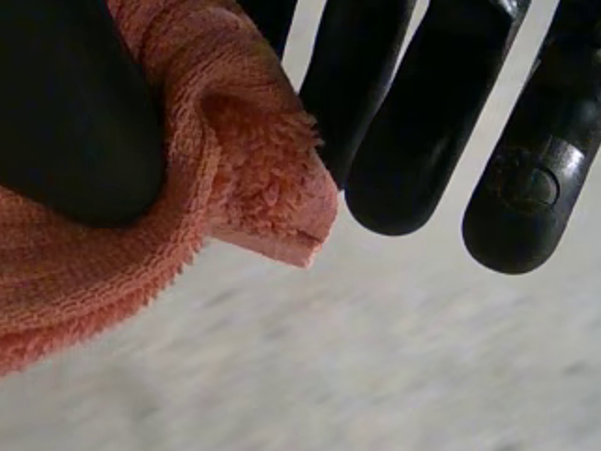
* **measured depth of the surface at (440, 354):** 62.4cm
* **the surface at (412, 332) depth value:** 61.7cm
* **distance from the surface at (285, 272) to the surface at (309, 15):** 26.4cm
